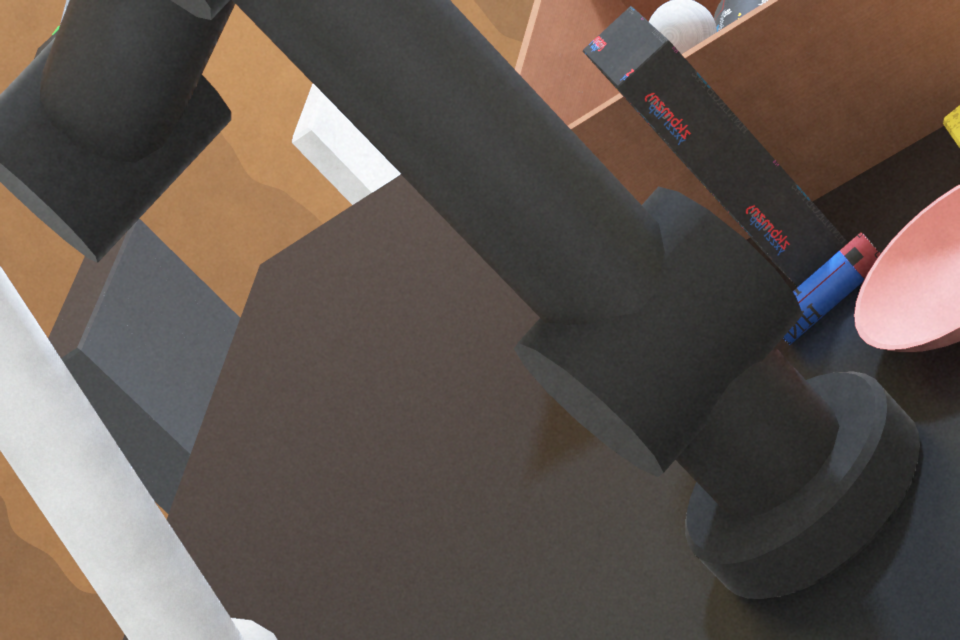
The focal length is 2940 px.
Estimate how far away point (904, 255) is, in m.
1.554
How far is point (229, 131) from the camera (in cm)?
414.7
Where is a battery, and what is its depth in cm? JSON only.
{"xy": [832, 283], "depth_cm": 159.6}
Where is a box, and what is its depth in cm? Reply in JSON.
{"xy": [715, 145], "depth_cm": 158.7}
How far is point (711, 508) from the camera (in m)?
1.471
